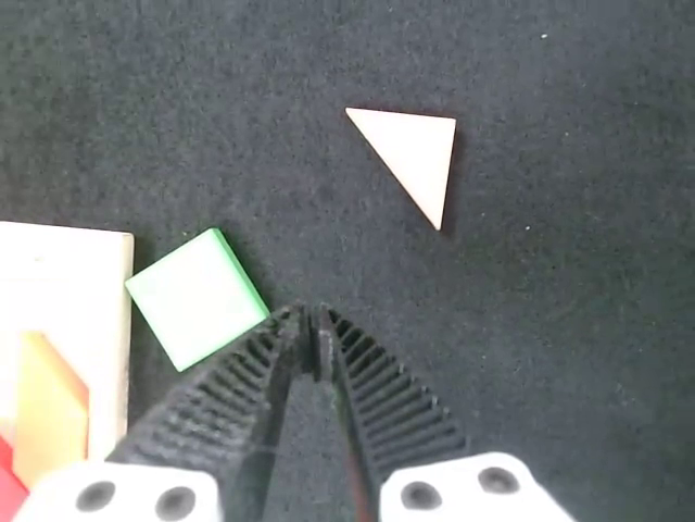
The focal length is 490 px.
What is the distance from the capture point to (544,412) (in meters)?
0.173

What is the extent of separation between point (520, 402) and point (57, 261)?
168 millimetres

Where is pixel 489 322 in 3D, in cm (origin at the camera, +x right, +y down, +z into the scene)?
(5.1, 2.4, 17.1)

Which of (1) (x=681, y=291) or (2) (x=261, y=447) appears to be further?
(1) (x=681, y=291)

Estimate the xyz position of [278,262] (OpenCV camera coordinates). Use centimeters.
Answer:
(-2.2, 0.3, 17.2)

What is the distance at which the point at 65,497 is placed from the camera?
70 millimetres

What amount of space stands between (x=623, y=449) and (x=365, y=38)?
0.550 feet

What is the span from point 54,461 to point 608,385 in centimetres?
19.3

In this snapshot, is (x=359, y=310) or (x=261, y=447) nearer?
(x=261, y=447)

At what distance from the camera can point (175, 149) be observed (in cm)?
17.1

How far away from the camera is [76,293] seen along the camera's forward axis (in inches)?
6.74

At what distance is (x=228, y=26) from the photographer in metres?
0.167

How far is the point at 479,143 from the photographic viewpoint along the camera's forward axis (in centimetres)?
16.7

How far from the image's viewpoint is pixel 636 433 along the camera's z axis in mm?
172

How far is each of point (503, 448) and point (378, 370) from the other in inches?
3.82

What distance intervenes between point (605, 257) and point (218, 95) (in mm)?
143

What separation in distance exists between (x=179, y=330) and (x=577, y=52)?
161mm

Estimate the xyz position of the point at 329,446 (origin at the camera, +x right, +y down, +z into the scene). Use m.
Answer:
(-0.004, 0.068, 0.175)

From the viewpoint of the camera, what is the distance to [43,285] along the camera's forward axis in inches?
6.76

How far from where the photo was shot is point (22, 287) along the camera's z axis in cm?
17.2

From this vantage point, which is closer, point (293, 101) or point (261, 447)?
point (261, 447)
